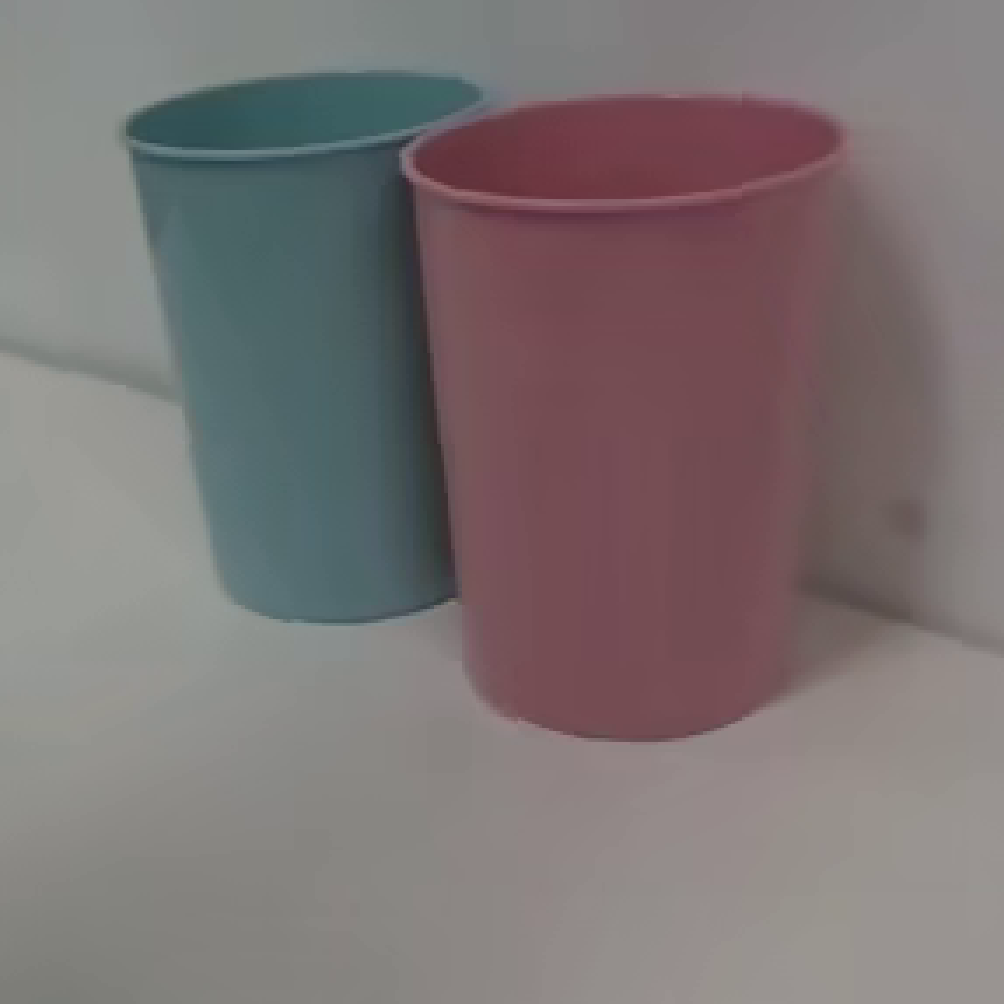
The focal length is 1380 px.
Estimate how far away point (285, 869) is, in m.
0.517
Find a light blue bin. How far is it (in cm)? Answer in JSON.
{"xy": [306, 344], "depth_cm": 57.9}
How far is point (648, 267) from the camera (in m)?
0.453
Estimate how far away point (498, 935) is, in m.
0.480
